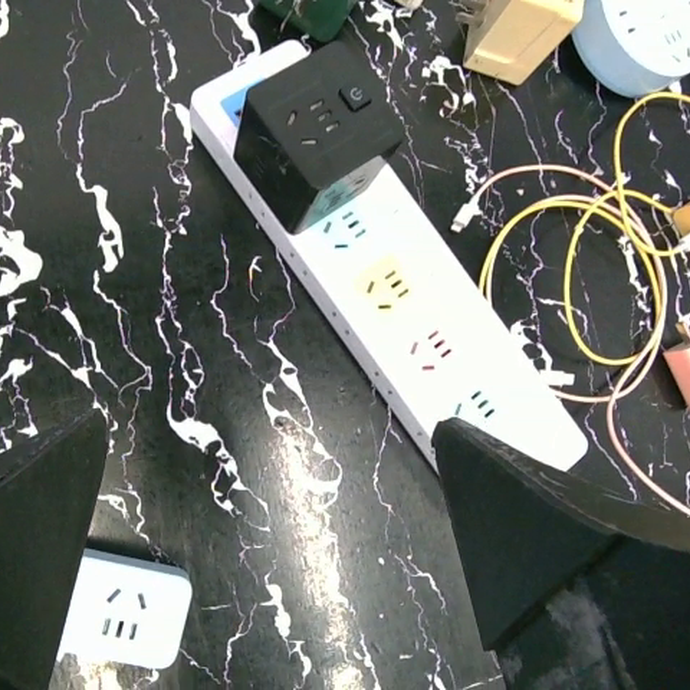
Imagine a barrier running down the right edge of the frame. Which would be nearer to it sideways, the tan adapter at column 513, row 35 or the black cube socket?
The tan adapter.
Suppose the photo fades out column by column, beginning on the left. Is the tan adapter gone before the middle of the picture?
No.
